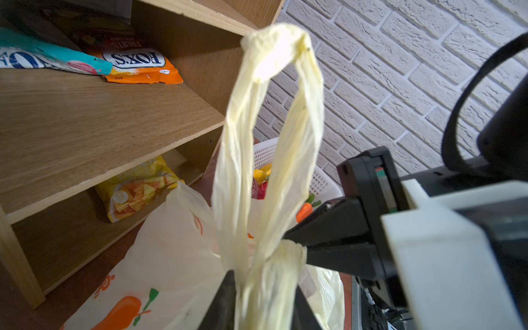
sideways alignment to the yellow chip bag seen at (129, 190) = Left 21.5 cm.
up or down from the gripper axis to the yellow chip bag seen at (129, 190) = Down.
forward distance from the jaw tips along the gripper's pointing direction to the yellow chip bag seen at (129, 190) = 20.7 cm.
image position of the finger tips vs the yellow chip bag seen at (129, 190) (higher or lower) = Lower.
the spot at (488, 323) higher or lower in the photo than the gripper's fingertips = Lower.
